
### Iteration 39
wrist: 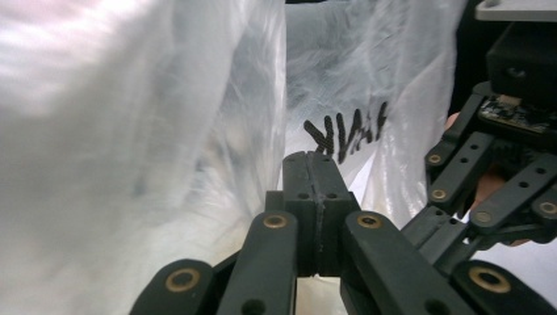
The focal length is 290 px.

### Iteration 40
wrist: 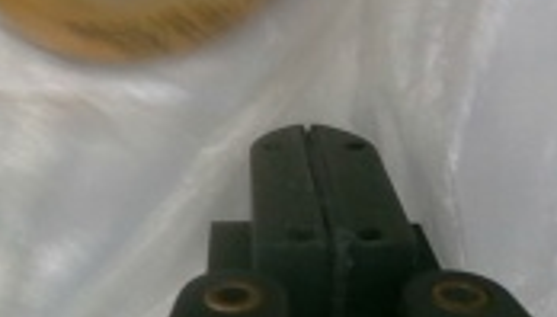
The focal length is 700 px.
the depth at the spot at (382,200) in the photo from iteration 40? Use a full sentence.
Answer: The picture puts the spot at (382,200) in the photo from iteration 40 at a depth of 9.1cm.
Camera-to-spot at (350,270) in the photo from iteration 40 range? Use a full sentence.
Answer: Looking through the camera, the spot at (350,270) in the photo from iteration 40 is about 8.0cm away.
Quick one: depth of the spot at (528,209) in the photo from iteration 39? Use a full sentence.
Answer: The distance between the camera and the spot at (528,209) in the photo from iteration 39 comes out to 11.7cm.
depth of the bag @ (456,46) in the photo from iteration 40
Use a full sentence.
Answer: Relative to the camera, the bag @ (456,46) in the photo from iteration 40 sits at a depth of 15.4cm.
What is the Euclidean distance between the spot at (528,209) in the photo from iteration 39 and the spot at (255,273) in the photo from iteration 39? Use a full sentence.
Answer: The 3D distance between the spot at (528,209) in the photo from iteration 39 and the spot at (255,273) in the photo from iteration 39 comes to 12.5cm.
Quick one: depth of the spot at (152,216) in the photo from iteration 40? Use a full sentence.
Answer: Measured from the camera, the spot at (152,216) in the photo from iteration 40 is 14.0cm away.
